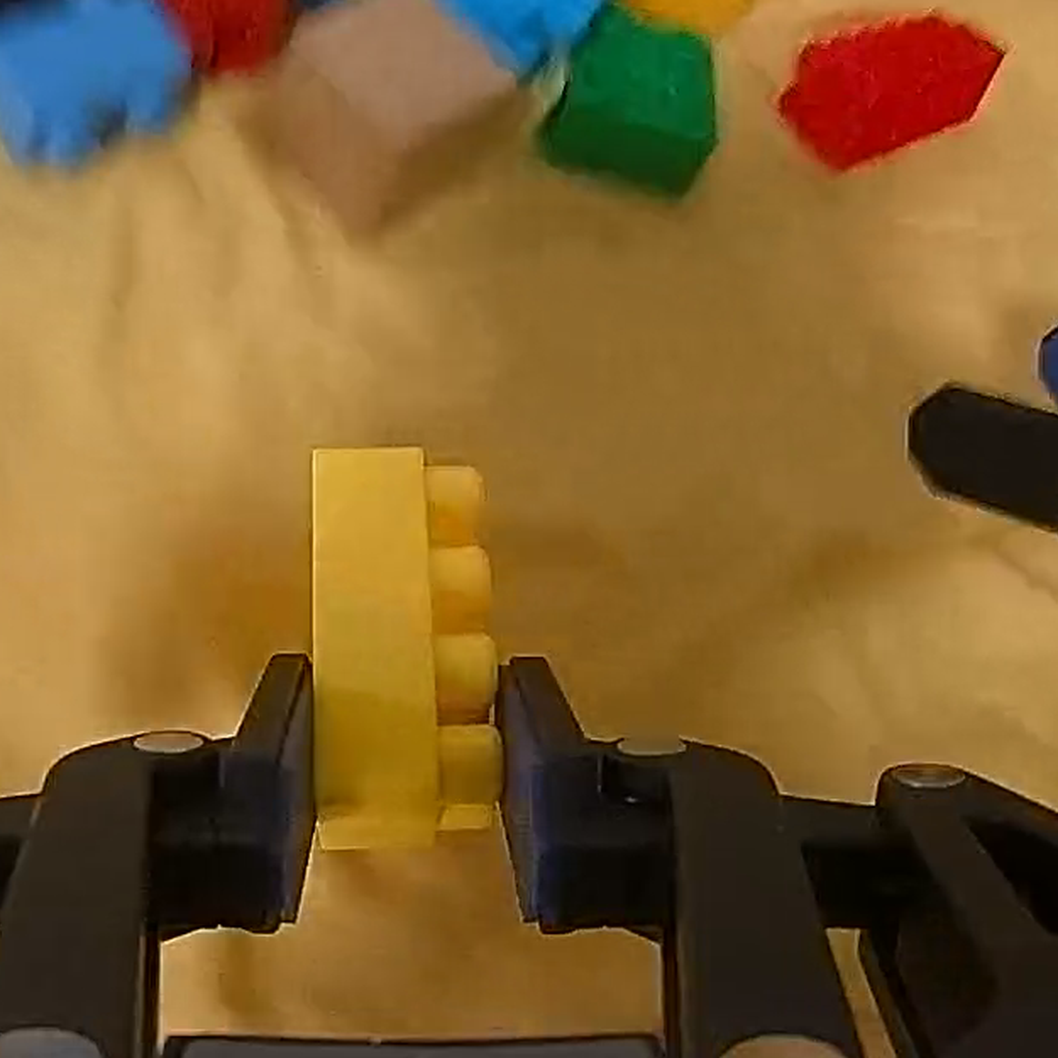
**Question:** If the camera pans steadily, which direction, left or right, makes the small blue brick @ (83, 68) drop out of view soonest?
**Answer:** right

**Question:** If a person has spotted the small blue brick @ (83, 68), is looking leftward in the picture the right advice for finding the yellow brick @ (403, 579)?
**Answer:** no

